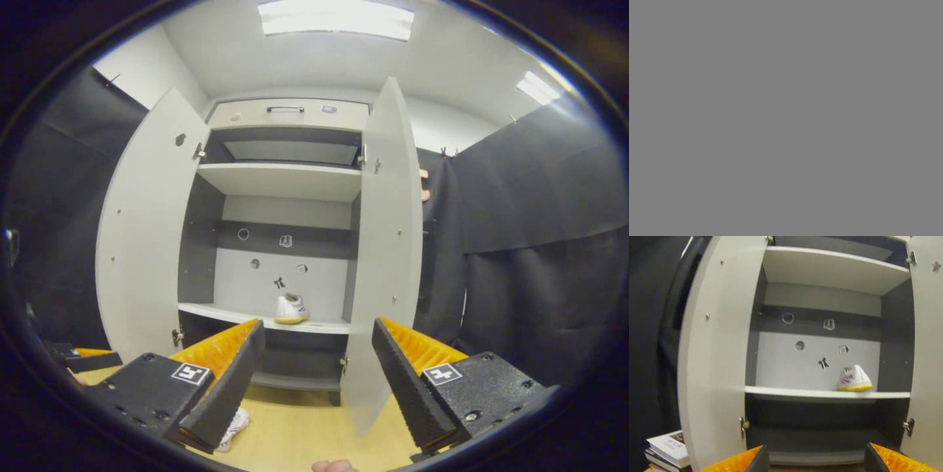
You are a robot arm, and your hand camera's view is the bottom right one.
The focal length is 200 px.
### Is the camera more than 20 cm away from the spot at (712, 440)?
Yes

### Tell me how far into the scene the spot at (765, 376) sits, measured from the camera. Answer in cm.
I'd estimate 72.9 cm.

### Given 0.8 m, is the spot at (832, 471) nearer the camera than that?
Yes

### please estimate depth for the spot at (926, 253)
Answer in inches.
Its depth is about 14.5 in.

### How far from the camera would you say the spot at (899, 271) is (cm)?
Estimated at 47.9 cm.

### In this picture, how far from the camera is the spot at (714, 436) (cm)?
About 27.1 cm from the camera.

